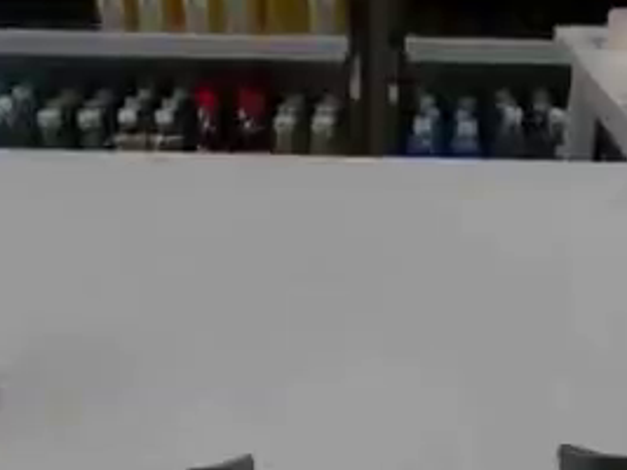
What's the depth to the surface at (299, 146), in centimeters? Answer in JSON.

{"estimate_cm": 146.8}

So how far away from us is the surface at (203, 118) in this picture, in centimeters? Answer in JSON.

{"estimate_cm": 146.4}

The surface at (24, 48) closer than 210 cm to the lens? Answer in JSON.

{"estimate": true}

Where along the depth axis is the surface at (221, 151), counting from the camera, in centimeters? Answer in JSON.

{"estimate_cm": 147.9}

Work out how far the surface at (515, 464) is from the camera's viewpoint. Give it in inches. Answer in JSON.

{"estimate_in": 13.3}

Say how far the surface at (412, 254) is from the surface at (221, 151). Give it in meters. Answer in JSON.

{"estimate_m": 1.002}

